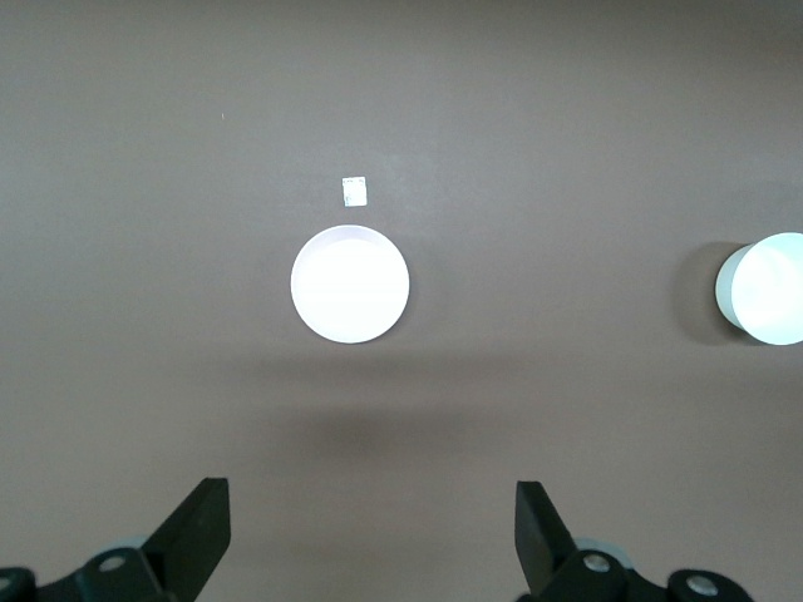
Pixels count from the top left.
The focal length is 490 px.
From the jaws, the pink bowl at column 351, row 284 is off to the left as seen in the photo.
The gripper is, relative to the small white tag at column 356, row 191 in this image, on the right.
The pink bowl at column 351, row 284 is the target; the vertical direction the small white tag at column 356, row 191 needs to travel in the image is down.
